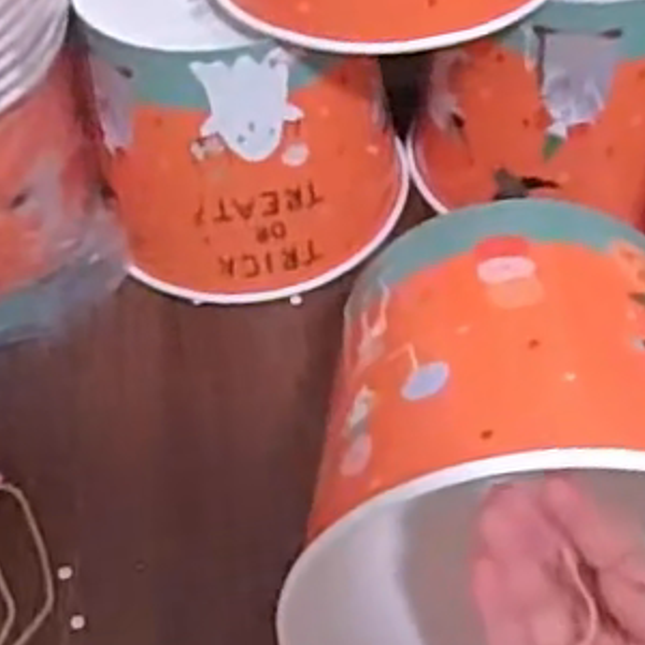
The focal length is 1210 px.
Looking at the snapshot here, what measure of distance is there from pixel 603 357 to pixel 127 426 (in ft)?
0.829

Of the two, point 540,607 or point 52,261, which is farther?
point 52,261

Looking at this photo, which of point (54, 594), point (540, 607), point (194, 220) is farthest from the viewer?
point (194, 220)

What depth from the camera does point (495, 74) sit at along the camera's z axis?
53.4 centimetres

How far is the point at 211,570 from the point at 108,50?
0.222 m

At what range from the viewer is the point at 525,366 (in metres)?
0.357

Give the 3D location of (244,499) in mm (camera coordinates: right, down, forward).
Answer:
(-33, 74, 512)

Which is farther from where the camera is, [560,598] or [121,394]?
[121,394]

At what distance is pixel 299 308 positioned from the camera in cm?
57.2

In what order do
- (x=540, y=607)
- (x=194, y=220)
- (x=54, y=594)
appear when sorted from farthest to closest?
(x=194, y=220) > (x=54, y=594) > (x=540, y=607)

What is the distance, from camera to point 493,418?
343 millimetres

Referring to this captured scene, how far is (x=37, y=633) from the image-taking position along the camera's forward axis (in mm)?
477

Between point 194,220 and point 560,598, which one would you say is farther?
point 194,220

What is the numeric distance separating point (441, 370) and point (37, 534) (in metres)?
0.220

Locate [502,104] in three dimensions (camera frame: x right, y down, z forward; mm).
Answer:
(81, -99, 545)

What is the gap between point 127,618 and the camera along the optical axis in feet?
1.578

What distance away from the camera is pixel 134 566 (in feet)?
1.625

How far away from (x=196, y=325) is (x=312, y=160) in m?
0.099

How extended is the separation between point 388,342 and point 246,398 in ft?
0.532

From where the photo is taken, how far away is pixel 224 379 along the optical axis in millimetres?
553

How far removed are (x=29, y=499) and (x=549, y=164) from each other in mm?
274

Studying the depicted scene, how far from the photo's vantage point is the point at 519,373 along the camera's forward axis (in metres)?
0.355

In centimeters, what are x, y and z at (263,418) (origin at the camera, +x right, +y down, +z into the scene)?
(-2.6, 4.2, 53.7)
